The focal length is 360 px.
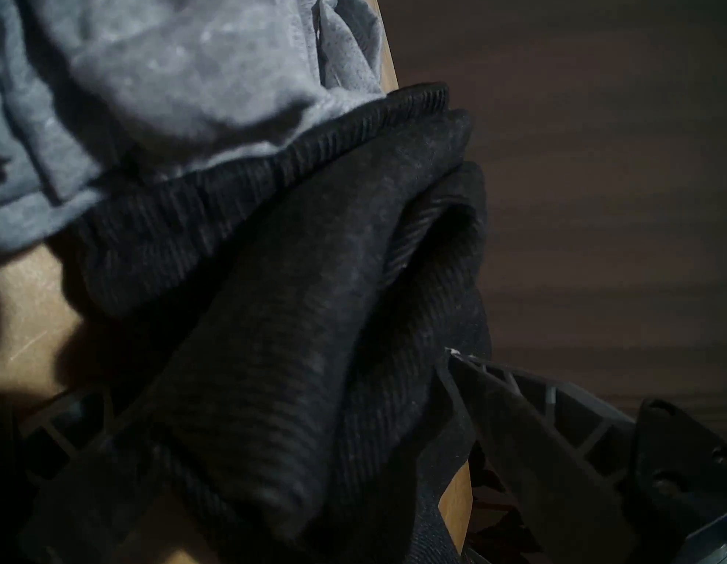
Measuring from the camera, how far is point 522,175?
764mm

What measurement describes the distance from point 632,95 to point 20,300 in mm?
878

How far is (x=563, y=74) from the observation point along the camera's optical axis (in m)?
0.633

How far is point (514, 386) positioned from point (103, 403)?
0.099m

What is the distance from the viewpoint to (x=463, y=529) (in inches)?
20.94

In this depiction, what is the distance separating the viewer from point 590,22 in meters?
0.565

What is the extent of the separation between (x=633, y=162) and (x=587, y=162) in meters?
0.091

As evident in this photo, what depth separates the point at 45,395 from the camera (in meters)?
0.071

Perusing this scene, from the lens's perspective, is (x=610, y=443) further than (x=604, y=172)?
No

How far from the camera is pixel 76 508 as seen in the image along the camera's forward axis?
51mm

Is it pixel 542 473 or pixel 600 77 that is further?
pixel 600 77

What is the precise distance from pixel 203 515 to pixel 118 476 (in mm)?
20

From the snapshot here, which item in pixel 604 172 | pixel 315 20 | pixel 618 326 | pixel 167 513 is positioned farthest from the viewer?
pixel 618 326

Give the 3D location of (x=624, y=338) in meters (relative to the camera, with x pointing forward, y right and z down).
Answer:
(0.878, 0.668, 0.148)

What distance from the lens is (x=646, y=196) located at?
0.687 m

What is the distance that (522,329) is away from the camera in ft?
3.207

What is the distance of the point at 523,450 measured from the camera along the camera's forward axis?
0.079 m

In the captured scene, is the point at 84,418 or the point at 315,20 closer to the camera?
the point at 84,418

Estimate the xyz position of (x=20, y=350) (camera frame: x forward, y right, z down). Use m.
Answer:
(0.066, -0.077, 0.017)

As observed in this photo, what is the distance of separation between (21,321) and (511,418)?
11.5cm

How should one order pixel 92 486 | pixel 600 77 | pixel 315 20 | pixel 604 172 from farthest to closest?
1. pixel 604 172
2. pixel 600 77
3. pixel 315 20
4. pixel 92 486

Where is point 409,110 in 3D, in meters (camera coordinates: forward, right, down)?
(0.104, 0.014, -0.051)

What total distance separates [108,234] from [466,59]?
802 millimetres
